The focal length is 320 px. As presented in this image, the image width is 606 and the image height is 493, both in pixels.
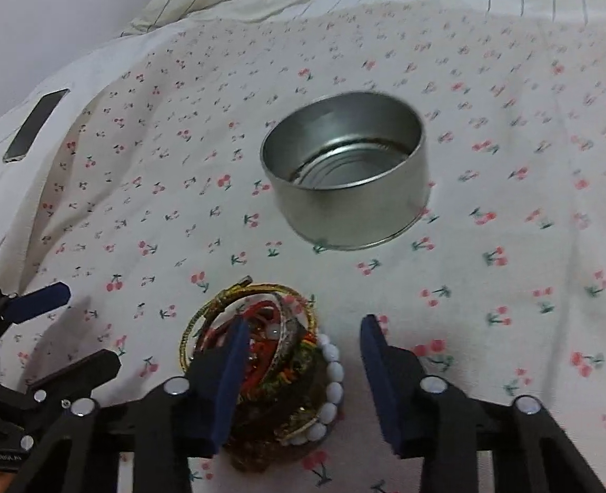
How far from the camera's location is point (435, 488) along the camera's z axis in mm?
44

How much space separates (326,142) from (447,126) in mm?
97

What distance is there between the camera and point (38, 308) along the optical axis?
0.18m

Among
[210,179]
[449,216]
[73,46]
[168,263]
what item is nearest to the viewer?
[449,216]

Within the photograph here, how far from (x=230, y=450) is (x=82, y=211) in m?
0.35

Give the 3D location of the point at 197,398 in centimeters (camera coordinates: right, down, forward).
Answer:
(-2.8, 4.1, 7.7)

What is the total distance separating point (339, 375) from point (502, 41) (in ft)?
1.20

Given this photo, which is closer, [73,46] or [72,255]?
[72,255]

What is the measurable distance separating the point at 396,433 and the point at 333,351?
83 mm

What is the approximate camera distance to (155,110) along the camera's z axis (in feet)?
1.36

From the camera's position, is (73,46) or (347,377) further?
(73,46)

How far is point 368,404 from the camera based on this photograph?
0.450 ft

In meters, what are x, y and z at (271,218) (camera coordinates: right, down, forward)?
(-0.022, -0.020, 0.223)

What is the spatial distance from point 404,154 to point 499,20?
1.035 ft

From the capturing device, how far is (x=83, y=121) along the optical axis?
1.125ft

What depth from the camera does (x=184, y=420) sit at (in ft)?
0.23

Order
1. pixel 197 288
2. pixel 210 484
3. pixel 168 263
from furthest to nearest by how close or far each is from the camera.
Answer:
pixel 168 263, pixel 197 288, pixel 210 484

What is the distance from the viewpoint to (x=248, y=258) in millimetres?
211

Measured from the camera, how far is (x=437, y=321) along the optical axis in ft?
0.47

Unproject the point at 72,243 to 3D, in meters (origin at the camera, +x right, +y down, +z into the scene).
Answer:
(-0.272, -0.003, 0.313)

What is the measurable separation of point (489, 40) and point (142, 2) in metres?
0.80

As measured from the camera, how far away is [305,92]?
29.7cm

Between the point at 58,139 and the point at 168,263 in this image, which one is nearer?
the point at 168,263
